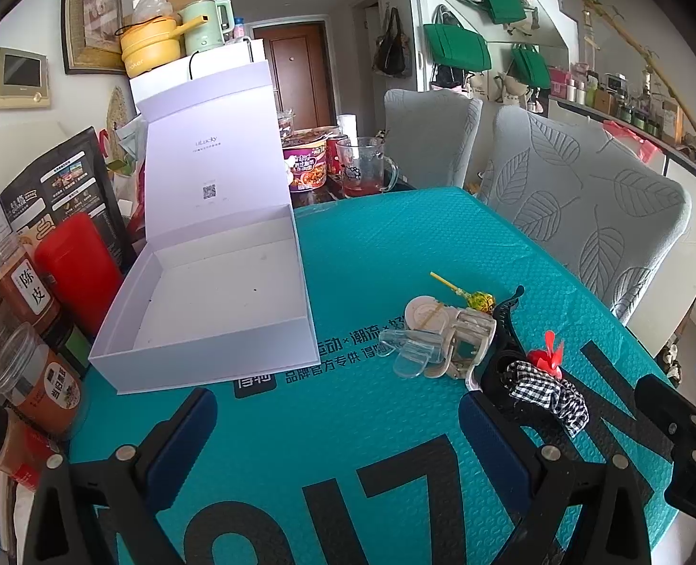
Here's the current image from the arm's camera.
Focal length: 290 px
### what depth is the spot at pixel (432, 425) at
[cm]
19.0 cm

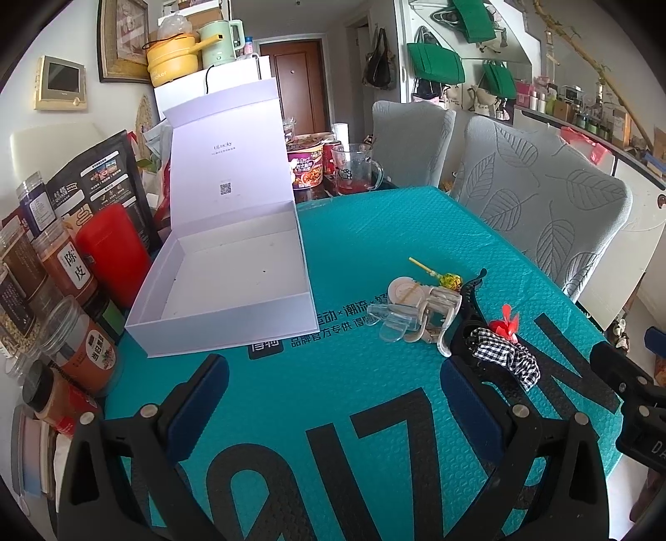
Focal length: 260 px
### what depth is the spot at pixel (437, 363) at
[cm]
22.1 cm

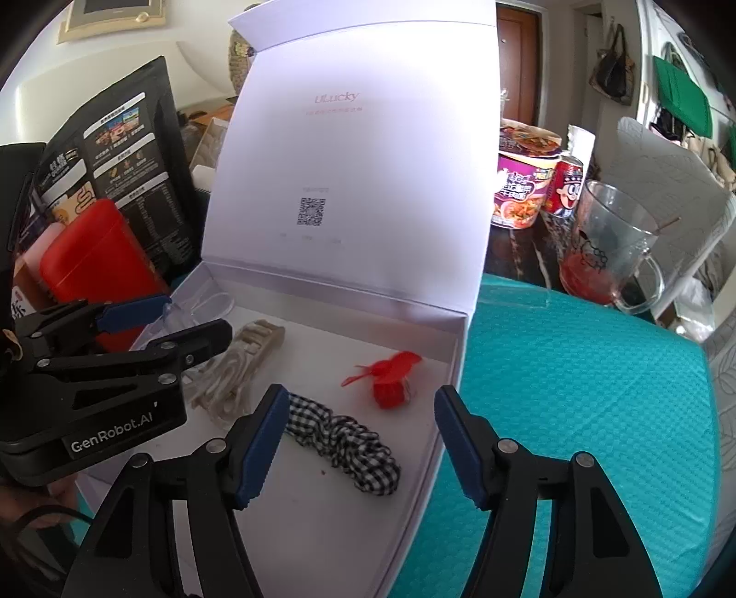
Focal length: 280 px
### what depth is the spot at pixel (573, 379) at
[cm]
16.3 cm

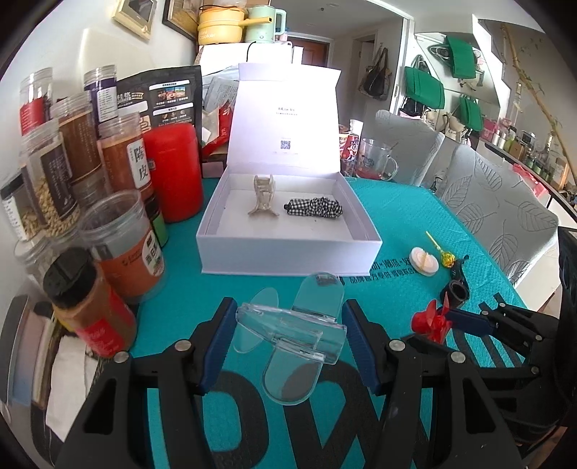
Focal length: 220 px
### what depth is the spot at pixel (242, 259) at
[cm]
25.0 cm

